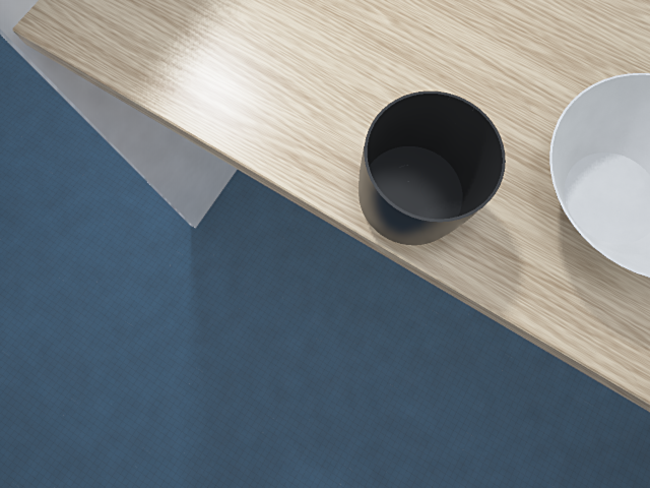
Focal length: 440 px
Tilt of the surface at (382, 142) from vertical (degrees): 3
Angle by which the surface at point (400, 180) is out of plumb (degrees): 90
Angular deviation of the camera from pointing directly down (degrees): 14
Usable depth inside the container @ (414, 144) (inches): 4.1
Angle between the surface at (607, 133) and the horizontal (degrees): 54
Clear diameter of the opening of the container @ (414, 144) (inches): 5.0
